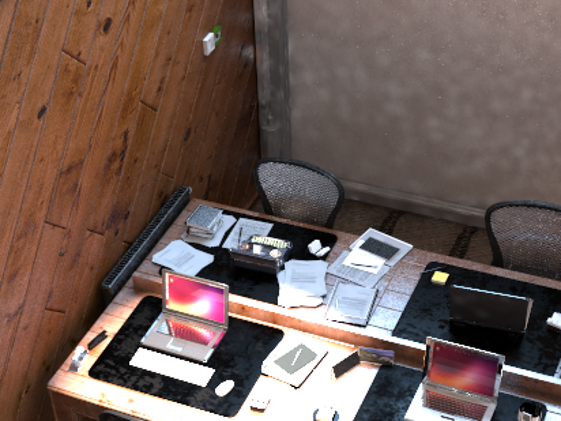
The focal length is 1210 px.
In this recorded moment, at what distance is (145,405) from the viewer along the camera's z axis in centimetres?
598

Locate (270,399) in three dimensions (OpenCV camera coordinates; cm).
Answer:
(-5, 94, 598)

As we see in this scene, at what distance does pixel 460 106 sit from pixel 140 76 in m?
2.24

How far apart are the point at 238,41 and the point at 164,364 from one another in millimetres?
2500

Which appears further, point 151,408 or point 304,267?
point 304,267

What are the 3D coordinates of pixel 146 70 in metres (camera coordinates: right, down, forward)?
(-0.74, -0.77, 6.68)

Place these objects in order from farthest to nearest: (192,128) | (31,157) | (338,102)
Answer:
(338,102) → (192,128) → (31,157)

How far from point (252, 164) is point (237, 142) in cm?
40

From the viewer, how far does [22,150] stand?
5661mm

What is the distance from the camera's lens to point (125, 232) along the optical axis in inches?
270

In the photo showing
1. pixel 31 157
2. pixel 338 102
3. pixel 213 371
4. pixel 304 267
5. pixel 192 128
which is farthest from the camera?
pixel 338 102

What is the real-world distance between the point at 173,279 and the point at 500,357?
1759 millimetres

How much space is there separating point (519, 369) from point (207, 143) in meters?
2.65

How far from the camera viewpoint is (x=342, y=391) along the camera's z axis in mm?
6014

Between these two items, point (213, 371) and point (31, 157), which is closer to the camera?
point (31, 157)

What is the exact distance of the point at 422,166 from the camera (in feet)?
26.9

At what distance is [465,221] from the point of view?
27.1 feet

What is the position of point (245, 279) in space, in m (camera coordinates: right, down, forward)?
(-0.19, 0.39, 6.72)

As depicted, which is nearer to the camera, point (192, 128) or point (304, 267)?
point (304, 267)

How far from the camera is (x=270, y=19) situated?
26.0 feet

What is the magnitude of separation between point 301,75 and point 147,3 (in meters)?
1.85

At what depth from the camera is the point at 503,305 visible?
244 inches

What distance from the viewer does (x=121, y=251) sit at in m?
6.86
